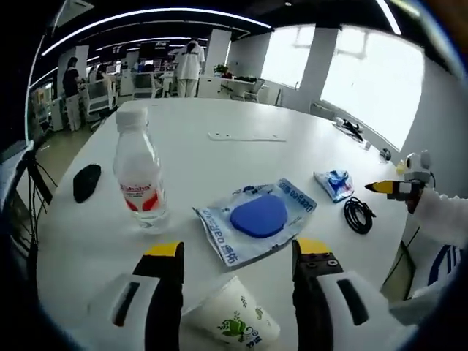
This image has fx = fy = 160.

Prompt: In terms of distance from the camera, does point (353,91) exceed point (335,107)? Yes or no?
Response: no

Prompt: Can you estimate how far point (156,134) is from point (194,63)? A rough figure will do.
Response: 2.3 metres

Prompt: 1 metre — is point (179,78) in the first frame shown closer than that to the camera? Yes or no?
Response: no

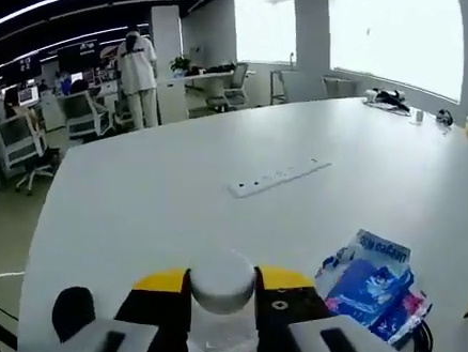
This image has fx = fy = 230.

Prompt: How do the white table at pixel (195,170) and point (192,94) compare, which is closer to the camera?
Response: the white table at pixel (195,170)

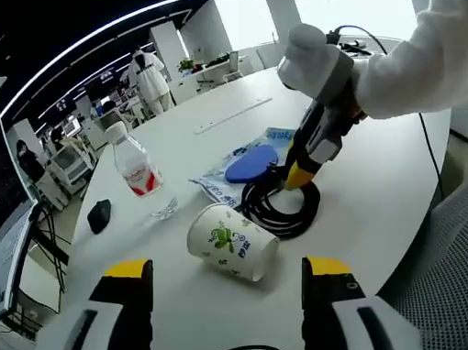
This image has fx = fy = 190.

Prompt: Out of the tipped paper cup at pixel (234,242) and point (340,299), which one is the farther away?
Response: the tipped paper cup at pixel (234,242)

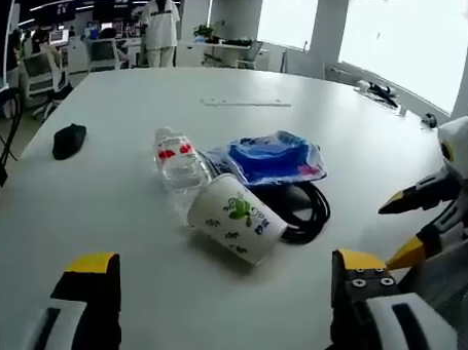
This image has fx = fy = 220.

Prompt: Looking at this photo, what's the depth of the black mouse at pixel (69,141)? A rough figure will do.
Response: 0.3 metres

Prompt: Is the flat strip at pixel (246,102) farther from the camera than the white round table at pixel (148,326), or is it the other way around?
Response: the flat strip

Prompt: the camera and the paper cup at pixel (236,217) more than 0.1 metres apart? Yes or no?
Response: yes

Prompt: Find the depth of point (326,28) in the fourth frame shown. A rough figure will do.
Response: 2.5 metres

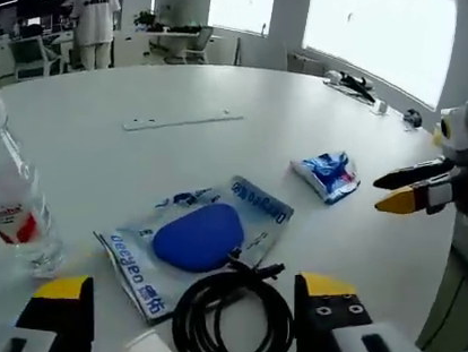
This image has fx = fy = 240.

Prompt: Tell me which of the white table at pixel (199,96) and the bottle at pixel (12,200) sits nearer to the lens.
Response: the bottle

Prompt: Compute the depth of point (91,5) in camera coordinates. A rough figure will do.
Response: 1.6 metres

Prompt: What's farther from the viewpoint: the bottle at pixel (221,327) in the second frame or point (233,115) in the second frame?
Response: point (233,115) in the second frame

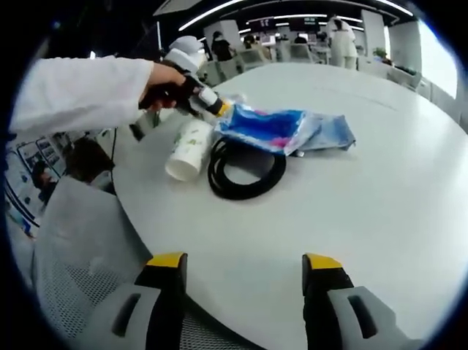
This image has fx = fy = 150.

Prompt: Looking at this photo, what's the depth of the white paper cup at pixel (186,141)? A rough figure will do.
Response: 0.2 metres

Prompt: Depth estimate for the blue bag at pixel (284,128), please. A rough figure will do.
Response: 0.2 metres

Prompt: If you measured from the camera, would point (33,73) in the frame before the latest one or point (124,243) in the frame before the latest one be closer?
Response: point (124,243) in the frame before the latest one

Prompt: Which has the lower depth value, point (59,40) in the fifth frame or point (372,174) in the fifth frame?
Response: point (372,174) in the fifth frame

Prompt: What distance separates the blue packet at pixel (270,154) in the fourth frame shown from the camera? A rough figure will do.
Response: 0.3 metres

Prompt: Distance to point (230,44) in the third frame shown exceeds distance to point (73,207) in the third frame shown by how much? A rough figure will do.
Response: 1.7 metres

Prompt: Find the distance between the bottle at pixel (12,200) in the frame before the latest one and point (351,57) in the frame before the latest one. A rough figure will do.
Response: 2.9 metres

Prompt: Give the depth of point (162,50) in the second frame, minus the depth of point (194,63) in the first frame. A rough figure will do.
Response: 2.7 metres

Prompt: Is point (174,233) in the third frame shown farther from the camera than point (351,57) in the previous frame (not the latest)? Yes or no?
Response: no

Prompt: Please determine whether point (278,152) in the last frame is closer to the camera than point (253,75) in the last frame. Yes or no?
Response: yes

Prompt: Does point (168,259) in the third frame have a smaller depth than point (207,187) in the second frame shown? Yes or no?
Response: yes

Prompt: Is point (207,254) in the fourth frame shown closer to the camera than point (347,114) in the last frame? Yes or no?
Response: yes

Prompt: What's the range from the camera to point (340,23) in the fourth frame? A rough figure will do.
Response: 2.3 metres

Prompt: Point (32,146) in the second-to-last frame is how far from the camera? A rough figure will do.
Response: 0.3 metres

